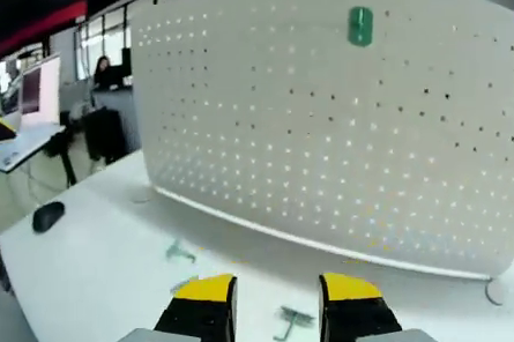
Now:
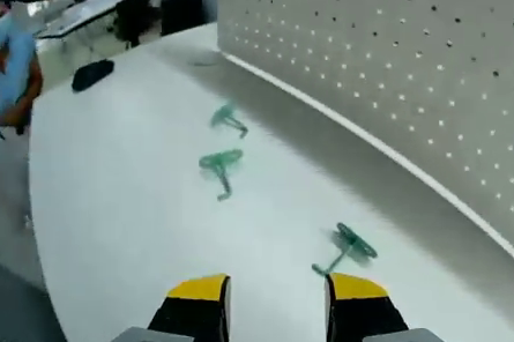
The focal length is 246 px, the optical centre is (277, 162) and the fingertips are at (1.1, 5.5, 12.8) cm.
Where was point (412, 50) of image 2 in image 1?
[320, 155]
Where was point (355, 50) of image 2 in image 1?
[275, 165]
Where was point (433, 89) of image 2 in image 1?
[343, 180]
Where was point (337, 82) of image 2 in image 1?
[267, 194]
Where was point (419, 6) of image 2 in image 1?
[315, 116]
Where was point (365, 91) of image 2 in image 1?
[289, 197]
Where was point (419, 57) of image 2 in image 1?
[327, 159]
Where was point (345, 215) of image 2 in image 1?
[287, 299]
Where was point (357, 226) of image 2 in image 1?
[296, 305]
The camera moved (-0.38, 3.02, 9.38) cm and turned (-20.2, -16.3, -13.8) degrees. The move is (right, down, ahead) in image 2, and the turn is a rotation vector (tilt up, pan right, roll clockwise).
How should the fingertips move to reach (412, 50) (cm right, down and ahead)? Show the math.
Same point in image 1: (320, 155)
Lens distortion: too large to triangulate
Depth by eye ≈ 19.2 cm
Right of the camera ≈ 13.1 cm
Down from the camera ≈ -10.8 cm
From the fingertips = (right, down, depth) - fingertips = (13.1, -10.8, 19.2) - (1.1, 5.5, 12.8) = (12.0, -16.3, 6.4) cm
Between the fingers? no
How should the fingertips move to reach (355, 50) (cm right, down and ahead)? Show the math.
Same point in image 1: (275, 165)
Lens distortion: too large to triangulate
Depth by eye ≈ 24.0 cm
Right of the camera ≈ 8.6 cm
Down from the camera ≈ -12.3 cm
From the fingertips = (right, down, depth) - fingertips = (8.6, -12.3, 24.0) - (1.1, 5.5, 12.8) = (7.5, -17.8, 11.2) cm
Between the fingers? no
